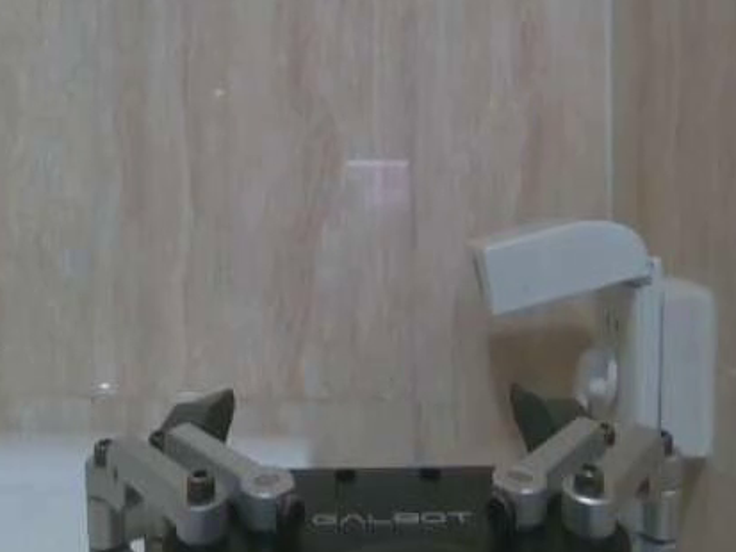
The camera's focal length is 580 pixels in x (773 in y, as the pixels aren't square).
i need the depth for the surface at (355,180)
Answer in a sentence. Measured from the camera, the surface at (355,180) is 49.6 cm away.
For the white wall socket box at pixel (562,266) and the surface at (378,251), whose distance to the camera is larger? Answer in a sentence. Between the white wall socket box at pixel (562,266) and the surface at (378,251), the object deeper in the scene is the surface at (378,251).
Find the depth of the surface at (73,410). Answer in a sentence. From the lens, the surface at (73,410) is about 51.1 cm away.
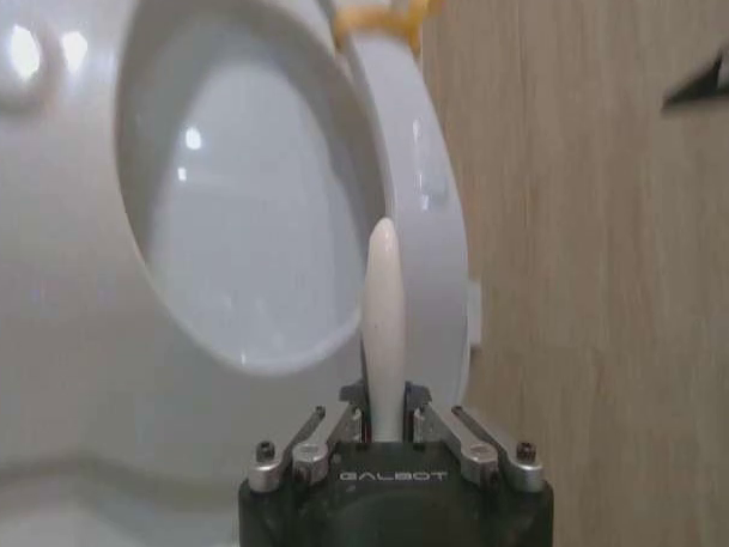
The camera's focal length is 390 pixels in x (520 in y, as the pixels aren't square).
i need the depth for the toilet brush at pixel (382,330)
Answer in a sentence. Measured from the camera, the toilet brush at pixel (382,330) is 17.7 cm away.
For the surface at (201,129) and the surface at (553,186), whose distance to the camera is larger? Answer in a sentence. Between the surface at (201,129) and the surface at (553,186), the object deeper in the scene is the surface at (553,186).
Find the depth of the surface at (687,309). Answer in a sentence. From the lens, the surface at (687,309) is about 45.9 cm away.
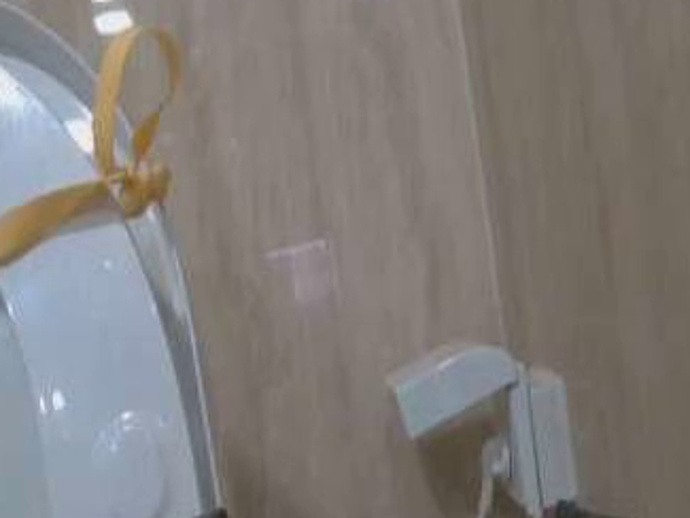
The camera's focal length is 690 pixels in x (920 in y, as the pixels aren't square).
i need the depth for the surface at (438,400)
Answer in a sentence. Measured from the camera, the surface at (438,400) is 60.2 cm away.
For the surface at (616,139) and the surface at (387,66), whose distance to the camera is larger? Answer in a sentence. Between the surface at (616,139) and the surface at (387,66), the object deeper in the scene is the surface at (387,66).
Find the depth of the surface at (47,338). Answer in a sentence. From the lens, the surface at (47,338) is about 37.7 cm away.
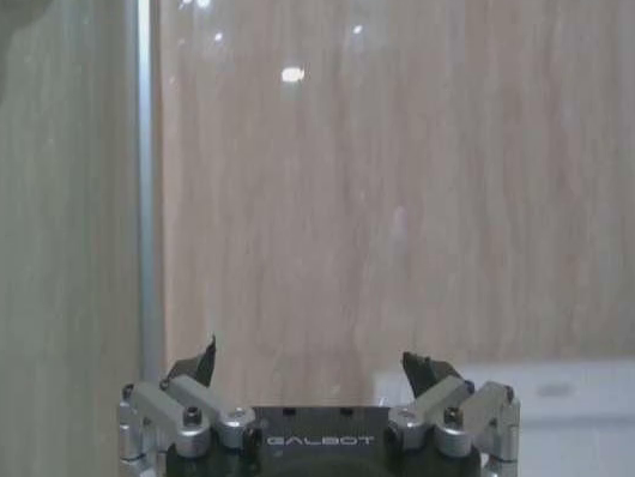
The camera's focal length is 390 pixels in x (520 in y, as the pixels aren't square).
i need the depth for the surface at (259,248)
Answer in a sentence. Measured from the camera, the surface at (259,248) is 68.4 cm away.
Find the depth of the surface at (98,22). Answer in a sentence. From the lens, the surface at (98,22) is about 73.2 cm away.
